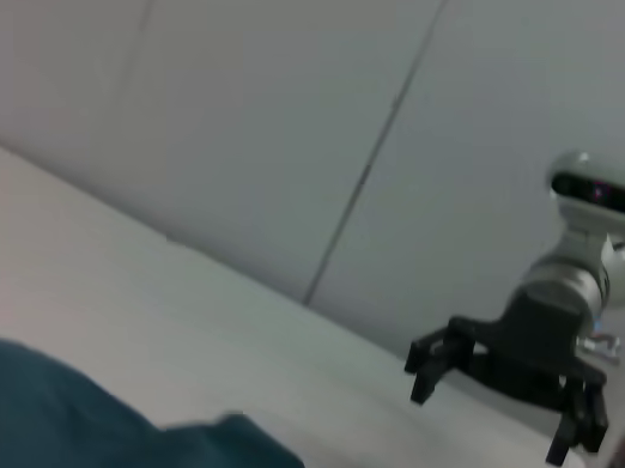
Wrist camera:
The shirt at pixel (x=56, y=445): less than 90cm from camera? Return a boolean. True
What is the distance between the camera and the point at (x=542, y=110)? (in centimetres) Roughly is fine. Around 88cm.
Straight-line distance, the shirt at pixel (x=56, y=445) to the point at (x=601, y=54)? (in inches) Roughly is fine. Approximately 29in.
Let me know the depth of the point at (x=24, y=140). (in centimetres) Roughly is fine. I'd estimate 110cm.
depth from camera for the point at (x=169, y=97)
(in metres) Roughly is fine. Maybe 1.03m.
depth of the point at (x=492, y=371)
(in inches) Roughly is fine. Depth: 20in.
